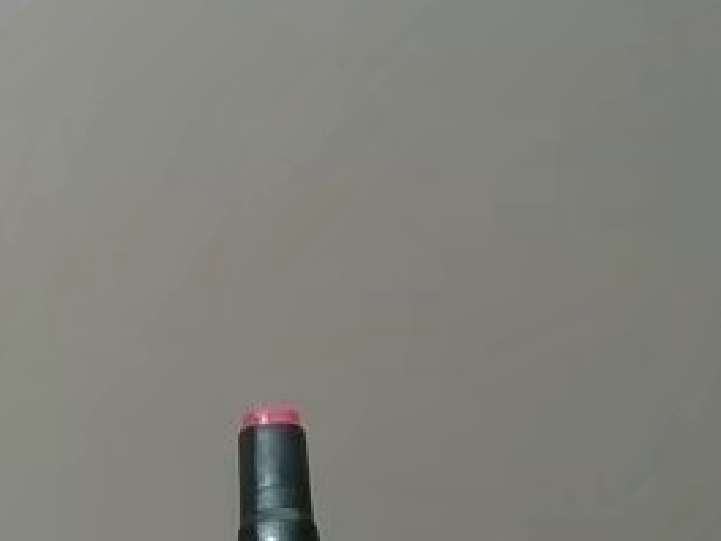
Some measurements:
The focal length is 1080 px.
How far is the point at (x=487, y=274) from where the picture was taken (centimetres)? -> 28.8 cm
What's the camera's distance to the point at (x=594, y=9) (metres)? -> 0.279 m
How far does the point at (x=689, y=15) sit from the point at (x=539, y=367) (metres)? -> 0.090 m
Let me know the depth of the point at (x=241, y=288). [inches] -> 12.7 in
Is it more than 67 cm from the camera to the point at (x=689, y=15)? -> Nope
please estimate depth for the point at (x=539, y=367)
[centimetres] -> 28.1 cm
